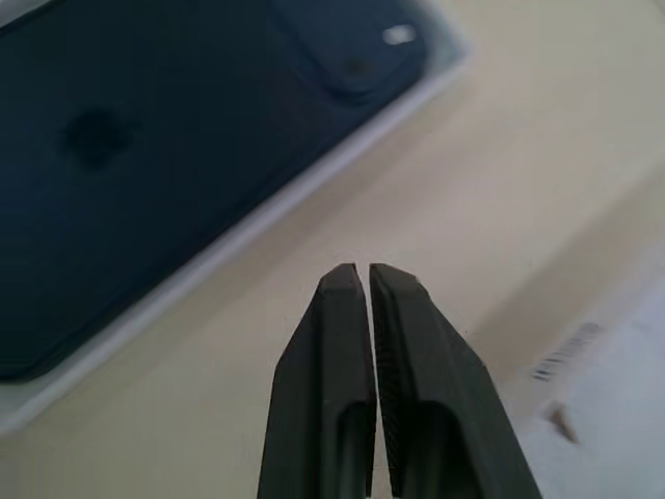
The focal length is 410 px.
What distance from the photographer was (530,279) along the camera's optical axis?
0.17 meters

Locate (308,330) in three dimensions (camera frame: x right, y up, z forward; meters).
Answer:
(-0.003, -0.014, 0.072)

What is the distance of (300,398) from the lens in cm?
6.1

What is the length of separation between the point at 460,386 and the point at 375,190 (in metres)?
0.10

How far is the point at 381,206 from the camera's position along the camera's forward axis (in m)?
0.16

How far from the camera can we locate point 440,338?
0.222 ft

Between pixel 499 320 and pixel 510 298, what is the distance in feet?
0.03

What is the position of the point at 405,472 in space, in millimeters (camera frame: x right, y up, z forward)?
(12, -34, 62)

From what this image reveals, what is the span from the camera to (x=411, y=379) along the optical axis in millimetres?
61

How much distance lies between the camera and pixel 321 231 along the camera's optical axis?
0.15m

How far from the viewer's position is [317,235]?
0.482 feet

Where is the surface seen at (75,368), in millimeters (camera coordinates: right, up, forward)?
(-76, -36, 123)

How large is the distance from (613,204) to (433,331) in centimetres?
15.9

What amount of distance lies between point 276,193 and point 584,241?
135 millimetres

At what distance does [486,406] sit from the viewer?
0.06m

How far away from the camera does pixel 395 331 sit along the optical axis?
0.226 feet

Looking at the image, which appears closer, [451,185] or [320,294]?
[320,294]
